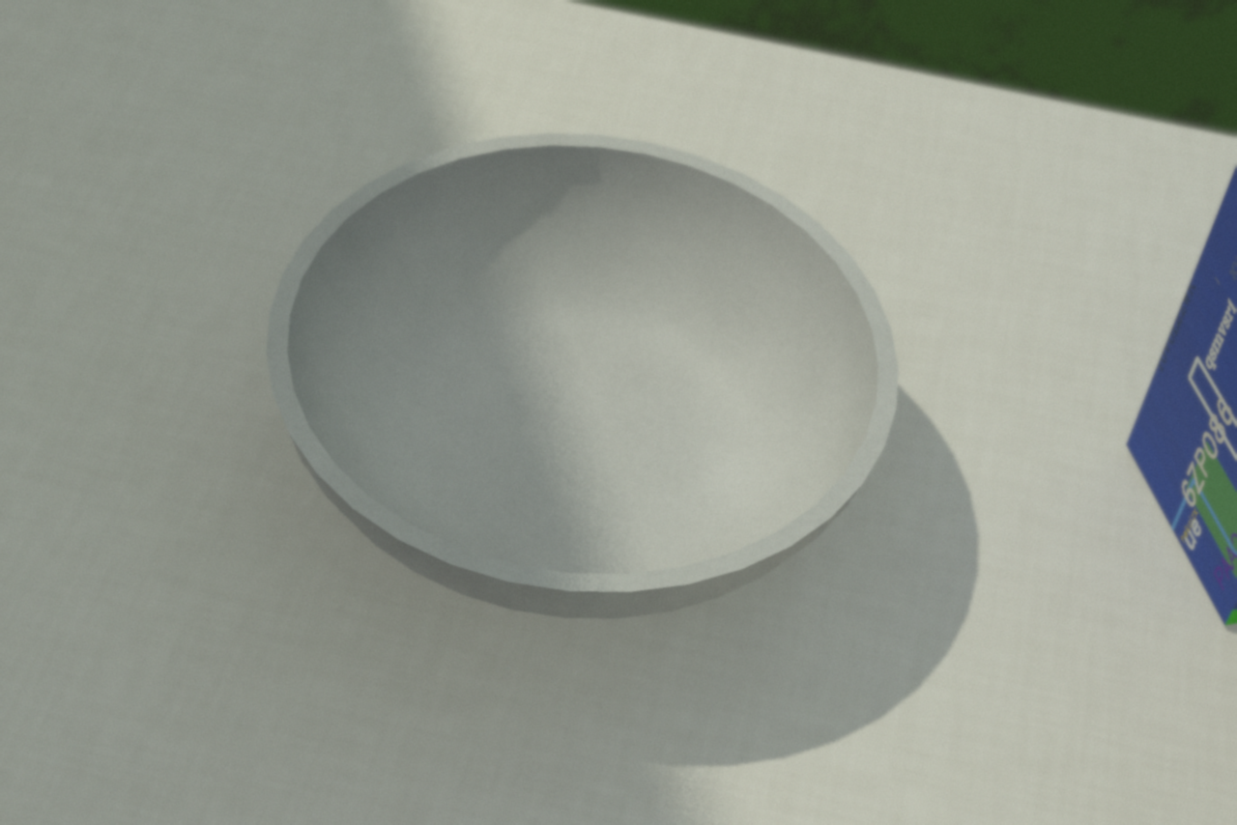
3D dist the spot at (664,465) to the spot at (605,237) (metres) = 0.04
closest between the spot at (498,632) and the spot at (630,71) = spot at (498,632)
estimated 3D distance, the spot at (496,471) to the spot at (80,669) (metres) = 0.07
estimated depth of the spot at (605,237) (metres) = 0.35
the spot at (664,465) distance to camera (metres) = 0.34
